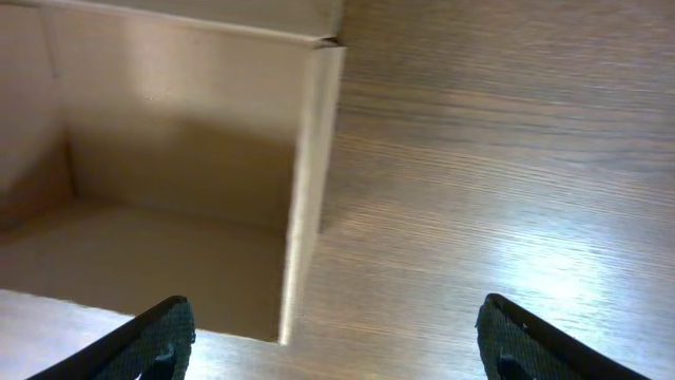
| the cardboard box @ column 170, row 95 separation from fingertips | 7.8 inches |
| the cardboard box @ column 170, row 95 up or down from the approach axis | up |
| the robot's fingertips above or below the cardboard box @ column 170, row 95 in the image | below |
